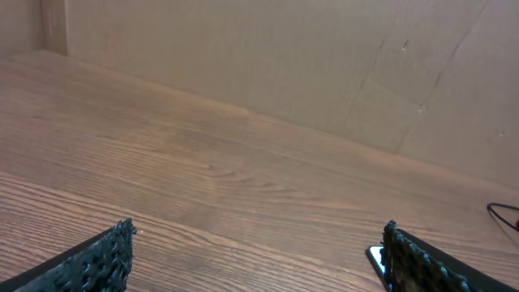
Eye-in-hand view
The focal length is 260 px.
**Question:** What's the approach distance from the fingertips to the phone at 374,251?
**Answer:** About 16.9 centimeters, forward only.

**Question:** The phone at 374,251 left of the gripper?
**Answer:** No.

